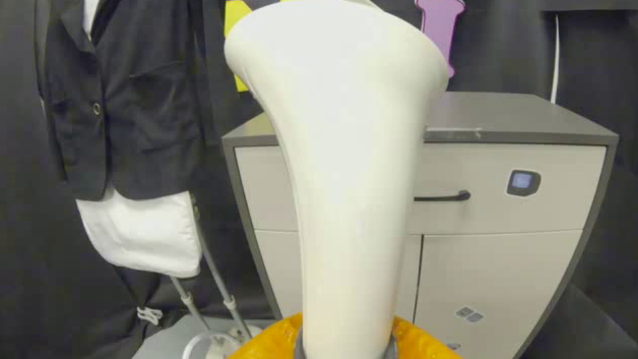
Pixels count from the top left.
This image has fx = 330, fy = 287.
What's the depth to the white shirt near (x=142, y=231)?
552 mm
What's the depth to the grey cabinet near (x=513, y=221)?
402 mm
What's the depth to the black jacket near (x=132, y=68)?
471 mm
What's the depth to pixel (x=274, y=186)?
461 mm
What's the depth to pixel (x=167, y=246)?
555 mm
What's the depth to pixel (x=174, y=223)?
540 mm
